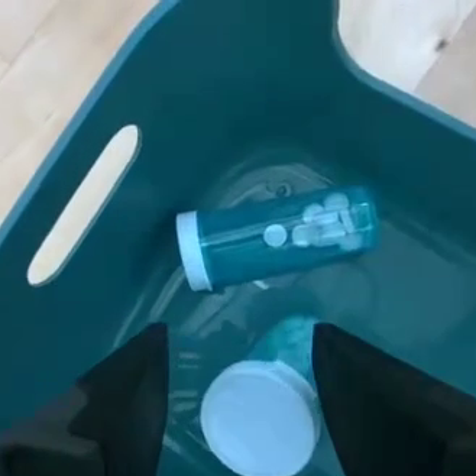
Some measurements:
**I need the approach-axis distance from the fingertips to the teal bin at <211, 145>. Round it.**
0.06 m from the fingertips.

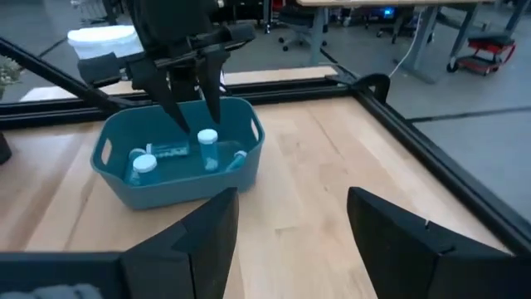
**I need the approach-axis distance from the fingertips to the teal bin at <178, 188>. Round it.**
0.19 m from the fingertips.

